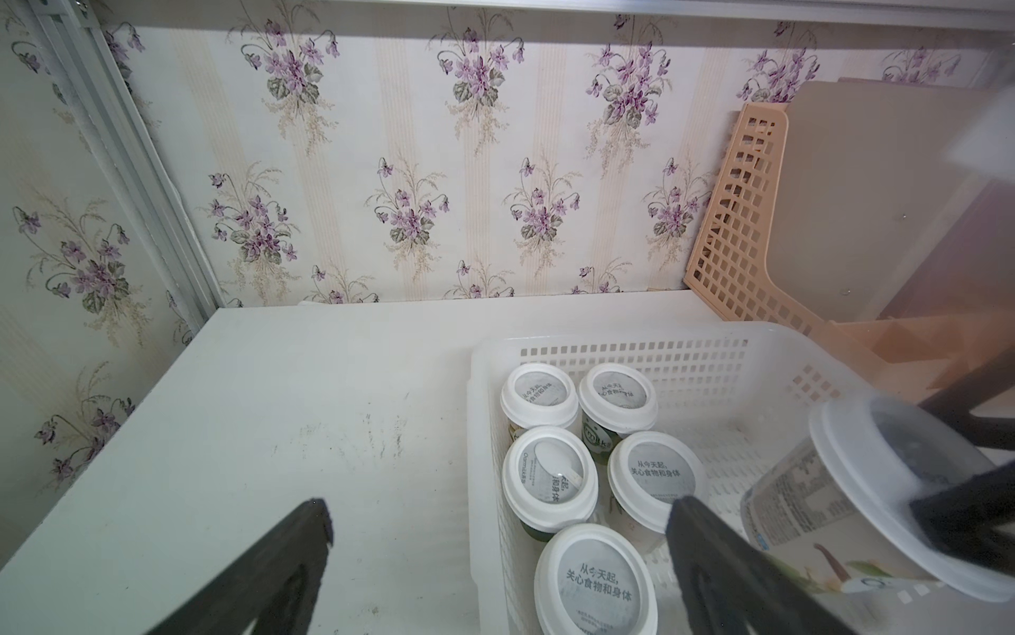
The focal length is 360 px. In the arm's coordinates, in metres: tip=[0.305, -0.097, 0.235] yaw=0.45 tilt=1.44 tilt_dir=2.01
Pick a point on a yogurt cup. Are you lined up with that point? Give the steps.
Yogurt cup: pixel (593, 589)
Where the gripper would land, going straight down: below the image
Error right in the image ≈ 0.061 m
Error up in the image ≈ 0.038 m
Image right, in the arm's axes = (cos(yaw), sin(yaw)) = (cos(0.45), sin(0.45)) = (0.900, 0.435)
Image up, in the arm's axes = (-sin(yaw), cos(yaw)) = (-0.435, 0.900)
Move = error right · image right + error up · image up = 0.061 · (0.900, 0.435) + 0.038 · (-0.435, 0.900) = (0.038, 0.061) m
Goal = tip + move = (0.305, -0.097) + (0.038, 0.061) = (0.343, -0.036) m
Length of the move = √(0.038² + 0.061²) = 0.072 m
Lined up (within 0.02 m)? 0.072 ≥ 0.02, so no
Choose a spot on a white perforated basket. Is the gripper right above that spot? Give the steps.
White perforated basket: pixel (738, 378)
Where the gripper would land, going straight down: below the image
Error right in the image ≈ 0.260 m
Error up in the image ≈ 0.226 m
Image right, in the arm's axes = (cos(yaw), sin(yaw)) = (cos(0.45), sin(0.45)) = (0.900, 0.435)
Image up, in the arm's axes = (-sin(yaw), cos(yaw)) = (-0.435, 0.900)
Move = error right · image right + error up · image up = 0.260 · (0.900, 0.435) + 0.226 · (-0.435, 0.900) = (0.136, 0.317) m
Goal = tip + move = (0.305, -0.097) + (0.136, 0.317) = (0.441, 0.220) m
Length of the move = √(0.136² + 0.317²) = 0.345 m
Lined up (within 0.02 m)? 0.345 ≥ 0.02, so no
